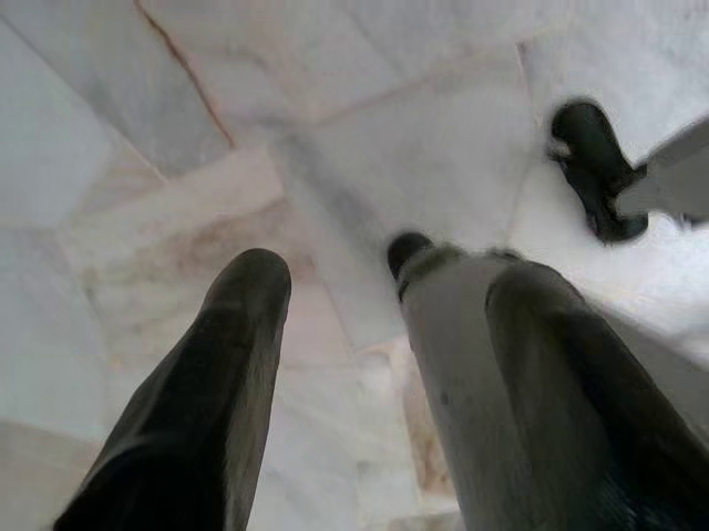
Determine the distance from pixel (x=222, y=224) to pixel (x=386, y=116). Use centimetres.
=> Approximately 26.3 centimetres.
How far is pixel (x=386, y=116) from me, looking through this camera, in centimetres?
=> Approximately 57.8 centimetres.
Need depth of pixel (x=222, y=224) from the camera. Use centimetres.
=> Approximately 61.9 centimetres.
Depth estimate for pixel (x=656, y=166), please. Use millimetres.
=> Approximately 439 millimetres.
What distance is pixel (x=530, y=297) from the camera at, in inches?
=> Approximately 3.4 inches.
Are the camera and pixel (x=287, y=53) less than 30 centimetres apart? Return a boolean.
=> False
